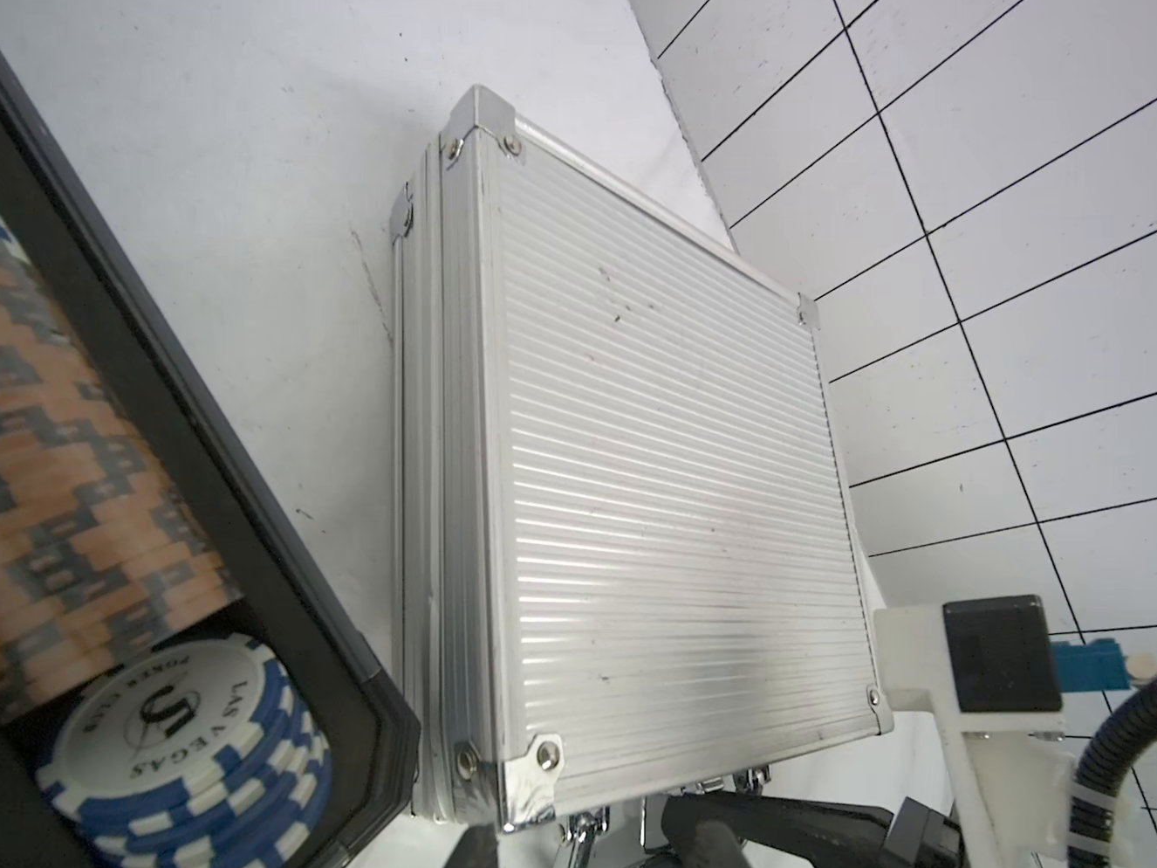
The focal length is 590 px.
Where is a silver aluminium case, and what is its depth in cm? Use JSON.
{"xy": [634, 618], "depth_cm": 17.6}
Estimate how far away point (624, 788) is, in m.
0.158
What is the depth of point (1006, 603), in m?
0.174
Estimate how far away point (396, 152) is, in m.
0.235
